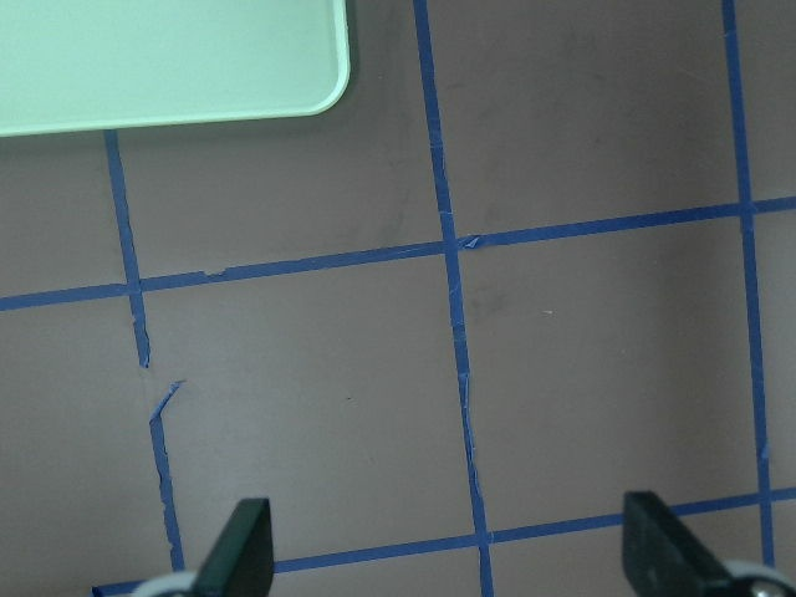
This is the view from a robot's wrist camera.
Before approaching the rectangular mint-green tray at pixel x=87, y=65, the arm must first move 24.5 cm to the left and 20.2 cm up.
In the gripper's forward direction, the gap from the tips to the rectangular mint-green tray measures 28.2 cm.
